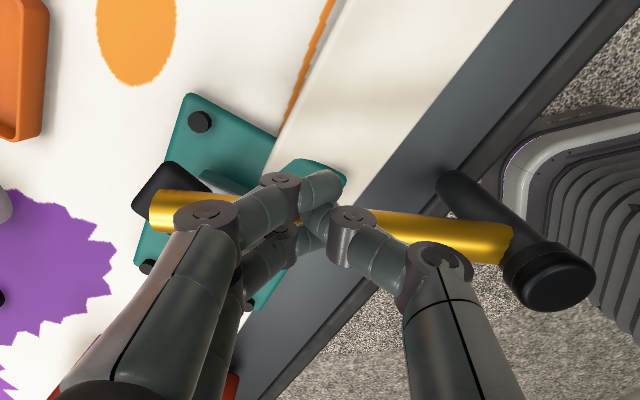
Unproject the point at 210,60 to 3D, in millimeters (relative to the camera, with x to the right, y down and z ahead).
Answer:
(-84, -107, 204)

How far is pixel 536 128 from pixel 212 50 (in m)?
1.024

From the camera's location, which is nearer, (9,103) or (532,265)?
(532,265)

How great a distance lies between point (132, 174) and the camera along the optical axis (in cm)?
24.8

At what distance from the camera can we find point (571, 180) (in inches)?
29.45

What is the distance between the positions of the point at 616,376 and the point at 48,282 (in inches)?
109.36

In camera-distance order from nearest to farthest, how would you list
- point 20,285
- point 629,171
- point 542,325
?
point 20,285 → point 629,171 → point 542,325

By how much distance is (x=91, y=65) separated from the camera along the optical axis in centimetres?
20.6

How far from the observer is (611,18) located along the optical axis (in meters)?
0.195

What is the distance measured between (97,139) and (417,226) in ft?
0.892

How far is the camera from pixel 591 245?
2.313ft

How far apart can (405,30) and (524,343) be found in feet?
6.579

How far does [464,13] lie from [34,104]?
325 millimetres

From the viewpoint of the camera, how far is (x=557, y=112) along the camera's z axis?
947 mm

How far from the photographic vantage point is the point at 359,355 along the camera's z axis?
161.0 centimetres

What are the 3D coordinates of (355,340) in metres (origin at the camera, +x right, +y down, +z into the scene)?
(0.206, 0.814, 1.545)

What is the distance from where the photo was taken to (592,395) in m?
1.787

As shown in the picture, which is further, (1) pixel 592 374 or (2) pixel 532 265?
(1) pixel 592 374

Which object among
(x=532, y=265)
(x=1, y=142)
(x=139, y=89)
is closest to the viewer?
(x=532, y=265)

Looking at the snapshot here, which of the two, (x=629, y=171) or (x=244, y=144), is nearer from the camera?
(x=244, y=144)

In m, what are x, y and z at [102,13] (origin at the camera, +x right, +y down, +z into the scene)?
(-0.155, -0.133, 0.191)

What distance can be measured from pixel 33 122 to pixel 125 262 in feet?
0.514

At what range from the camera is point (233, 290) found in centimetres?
8.4
